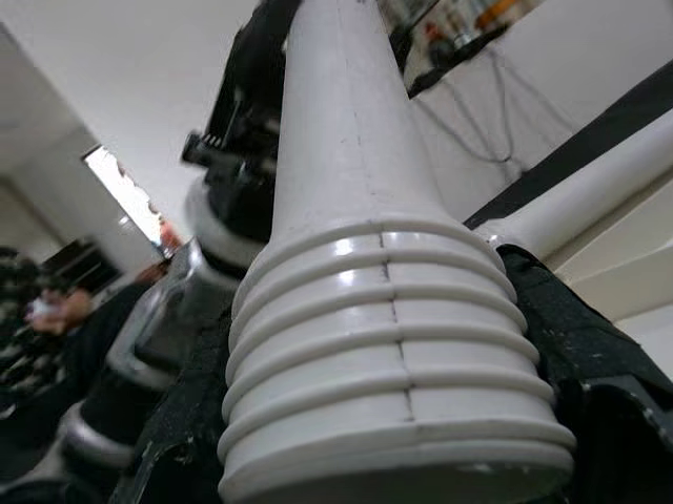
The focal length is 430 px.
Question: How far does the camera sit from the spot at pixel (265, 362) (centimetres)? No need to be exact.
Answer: 6 cm.

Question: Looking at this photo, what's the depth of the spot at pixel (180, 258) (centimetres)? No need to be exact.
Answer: 22 cm.

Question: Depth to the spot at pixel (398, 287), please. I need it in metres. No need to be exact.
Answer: 0.06 m.

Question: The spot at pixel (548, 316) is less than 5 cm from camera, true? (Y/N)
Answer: N.

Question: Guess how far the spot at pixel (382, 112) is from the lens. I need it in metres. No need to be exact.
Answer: 0.09 m.

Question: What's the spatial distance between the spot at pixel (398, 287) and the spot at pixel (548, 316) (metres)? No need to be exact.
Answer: 0.03 m.

